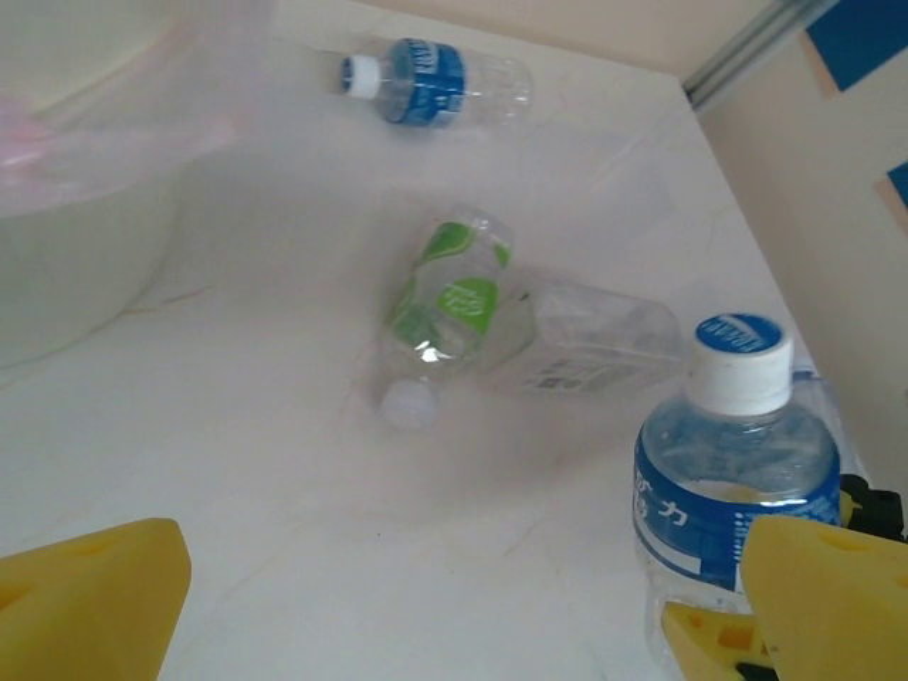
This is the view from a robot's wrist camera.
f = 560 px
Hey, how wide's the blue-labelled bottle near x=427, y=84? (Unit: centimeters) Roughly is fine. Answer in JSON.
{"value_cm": 6}
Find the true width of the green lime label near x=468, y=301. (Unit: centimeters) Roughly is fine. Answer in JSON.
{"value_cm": 3}
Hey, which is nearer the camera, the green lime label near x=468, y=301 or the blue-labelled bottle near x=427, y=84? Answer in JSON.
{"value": "green lime label"}
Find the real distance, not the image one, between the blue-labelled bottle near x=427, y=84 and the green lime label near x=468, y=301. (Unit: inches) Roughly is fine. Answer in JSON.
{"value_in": 7}
